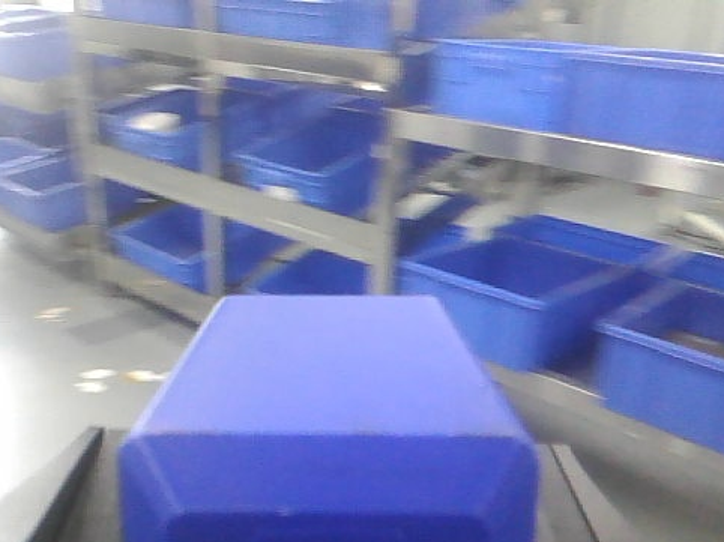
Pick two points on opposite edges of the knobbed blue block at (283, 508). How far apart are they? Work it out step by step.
Actual size ≈ 4.3 cm
Endpoints: (122, 508), (535, 508)
Apparent size = 535 - 122 = 413 px
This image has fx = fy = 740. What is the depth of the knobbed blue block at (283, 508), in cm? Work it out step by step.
Distance from the camera = focal length × actual size / apparent size = 740 × 4.3 / 413 = 7.7 cm
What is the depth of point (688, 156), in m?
1.30
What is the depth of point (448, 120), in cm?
152.9
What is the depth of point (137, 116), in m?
2.31
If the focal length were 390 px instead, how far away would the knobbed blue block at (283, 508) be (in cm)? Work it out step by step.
Distance from the camera = focal length × actual size / apparent size = 390 × 4.3 / 413 = 4.1 cm
